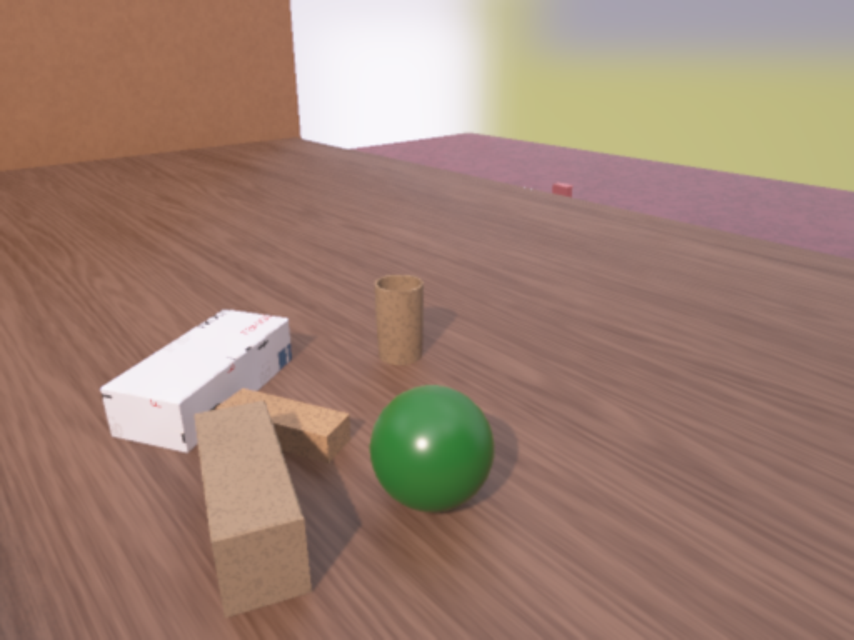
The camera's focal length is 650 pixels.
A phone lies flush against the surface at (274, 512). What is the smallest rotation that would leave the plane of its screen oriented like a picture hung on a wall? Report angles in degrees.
About 90°
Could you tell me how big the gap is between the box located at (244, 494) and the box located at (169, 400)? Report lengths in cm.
About 2.7 centimeters
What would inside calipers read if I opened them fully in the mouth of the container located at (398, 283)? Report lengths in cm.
About 2.9 centimeters
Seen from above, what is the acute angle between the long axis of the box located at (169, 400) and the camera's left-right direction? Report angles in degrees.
About 72°
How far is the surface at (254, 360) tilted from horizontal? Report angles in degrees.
About 90°
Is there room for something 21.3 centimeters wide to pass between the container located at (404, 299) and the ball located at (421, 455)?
No
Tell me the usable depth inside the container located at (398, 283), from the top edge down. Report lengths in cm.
About 4.8 centimeters
